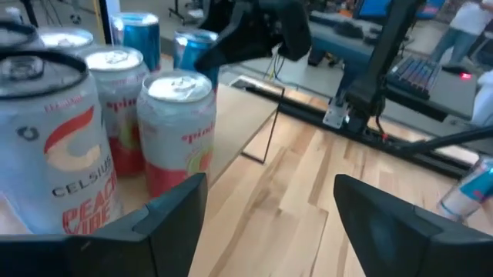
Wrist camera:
If the red Raspberry Lime can at pixel (115, 61) is the target, which direction of camera turn would worsen the aim, right or left?
right
Nudging the red Raspberry Lime can at pixel (115, 61) so it sits further from the image's vertical centre line means moving it which way, left or right?
left
